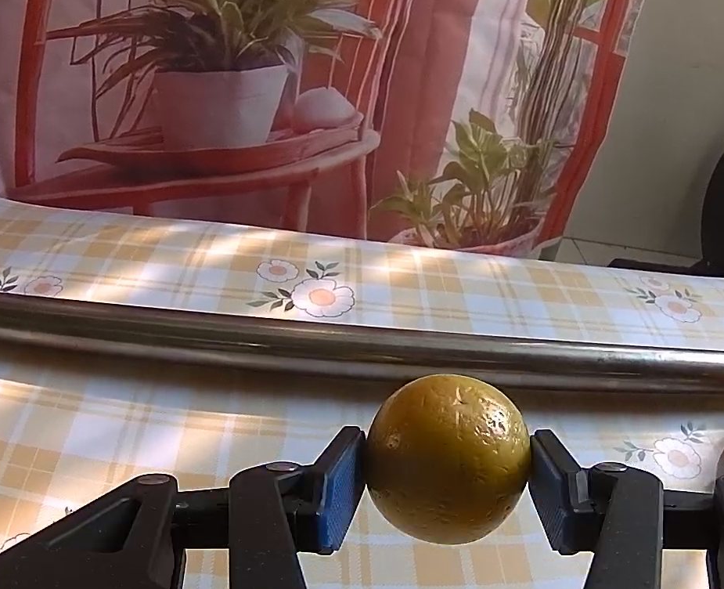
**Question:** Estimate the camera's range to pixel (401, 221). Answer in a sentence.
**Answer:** In this image, the depth of pixel (401, 221) is roughly 815 mm.

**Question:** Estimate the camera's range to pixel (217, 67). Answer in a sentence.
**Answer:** In this image, the depth of pixel (217, 67) is roughly 521 mm.

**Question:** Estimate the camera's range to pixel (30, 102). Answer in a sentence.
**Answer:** In this image, the depth of pixel (30, 102) is roughly 439 mm.

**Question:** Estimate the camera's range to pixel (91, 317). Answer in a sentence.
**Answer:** In this image, the depth of pixel (91, 317) is roughly 280 mm.

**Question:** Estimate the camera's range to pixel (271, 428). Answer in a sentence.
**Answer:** In this image, the depth of pixel (271, 428) is roughly 270 mm.

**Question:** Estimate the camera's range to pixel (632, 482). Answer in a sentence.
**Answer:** In this image, the depth of pixel (632, 482) is roughly 92 mm.

